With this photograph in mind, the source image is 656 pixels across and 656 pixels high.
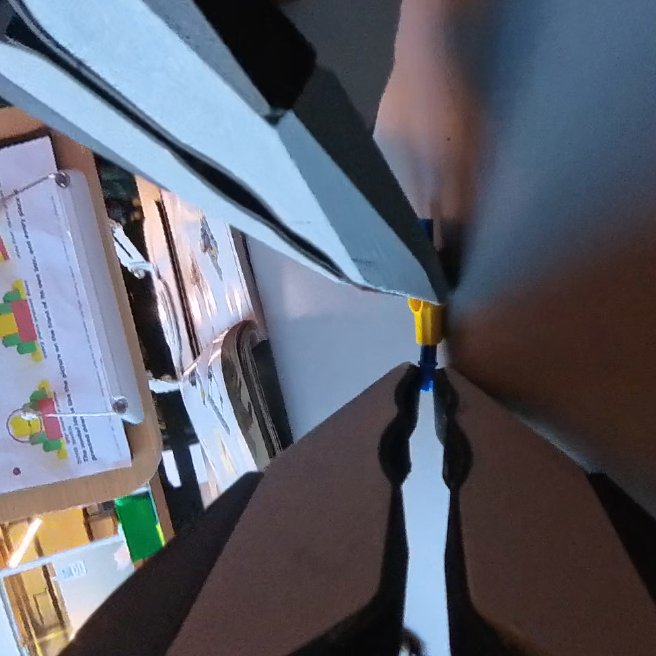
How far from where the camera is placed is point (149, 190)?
63.7cm

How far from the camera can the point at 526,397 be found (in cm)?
11.9

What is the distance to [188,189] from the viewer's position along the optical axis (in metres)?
0.14

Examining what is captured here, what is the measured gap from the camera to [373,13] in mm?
118

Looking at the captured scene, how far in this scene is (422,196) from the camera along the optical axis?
0.491ft

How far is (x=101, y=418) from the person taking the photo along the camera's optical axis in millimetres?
511

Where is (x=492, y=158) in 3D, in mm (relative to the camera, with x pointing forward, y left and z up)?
(121, -37, 36)

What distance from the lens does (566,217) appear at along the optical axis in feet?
0.34

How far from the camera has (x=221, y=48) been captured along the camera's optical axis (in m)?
0.09

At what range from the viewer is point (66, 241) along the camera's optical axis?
20.78 inches
